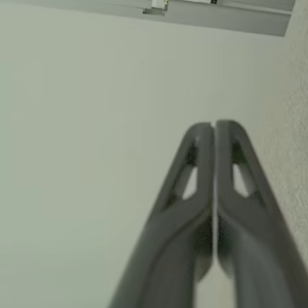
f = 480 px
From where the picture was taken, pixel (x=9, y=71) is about 34 inches away.
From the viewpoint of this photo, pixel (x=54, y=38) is 32 inches away.
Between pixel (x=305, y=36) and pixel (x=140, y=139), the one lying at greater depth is pixel (x=140, y=139).
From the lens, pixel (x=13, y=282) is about 48 inches away.
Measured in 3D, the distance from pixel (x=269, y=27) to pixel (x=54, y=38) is 14 inches.
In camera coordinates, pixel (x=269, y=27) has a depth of 31 inches.
